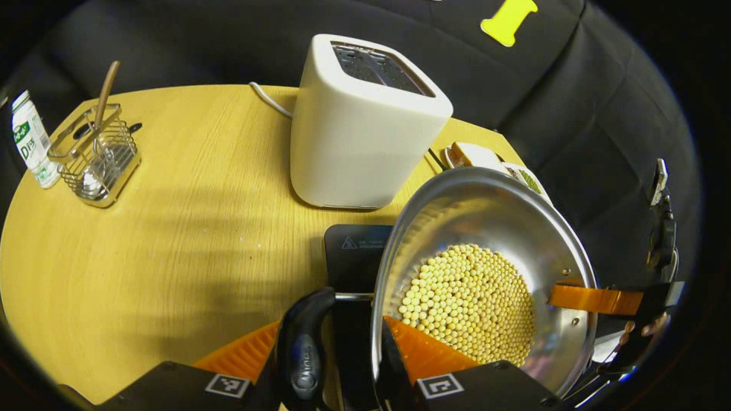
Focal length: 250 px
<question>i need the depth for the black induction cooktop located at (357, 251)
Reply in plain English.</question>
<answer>217 mm.</answer>
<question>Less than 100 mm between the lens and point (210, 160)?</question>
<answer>no</answer>
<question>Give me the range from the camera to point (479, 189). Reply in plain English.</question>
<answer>Close to 216 mm.</answer>
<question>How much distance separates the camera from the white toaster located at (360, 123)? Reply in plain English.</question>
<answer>Somewhere near 178 mm.</answer>
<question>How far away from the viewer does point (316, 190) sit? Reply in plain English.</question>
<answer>The camera is 253 mm from point (316, 190).</answer>
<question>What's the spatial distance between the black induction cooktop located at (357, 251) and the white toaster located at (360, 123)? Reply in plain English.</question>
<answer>Close to 123 mm.</answer>
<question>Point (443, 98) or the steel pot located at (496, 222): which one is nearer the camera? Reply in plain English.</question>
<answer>Point (443, 98).</answer>
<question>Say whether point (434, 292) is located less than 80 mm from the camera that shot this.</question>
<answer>no</answer>
